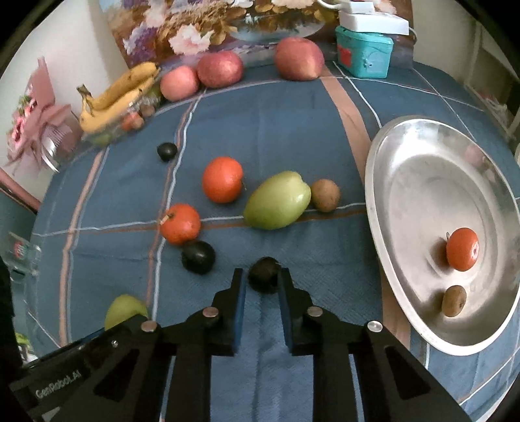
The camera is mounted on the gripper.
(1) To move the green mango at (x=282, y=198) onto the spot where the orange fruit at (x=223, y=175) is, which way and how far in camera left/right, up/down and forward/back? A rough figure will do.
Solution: 0.04 metres left, then 0.02 metres up, then 0.02 metres forward
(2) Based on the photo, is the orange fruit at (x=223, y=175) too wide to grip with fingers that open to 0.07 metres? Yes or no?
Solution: no
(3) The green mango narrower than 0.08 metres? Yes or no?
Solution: yes
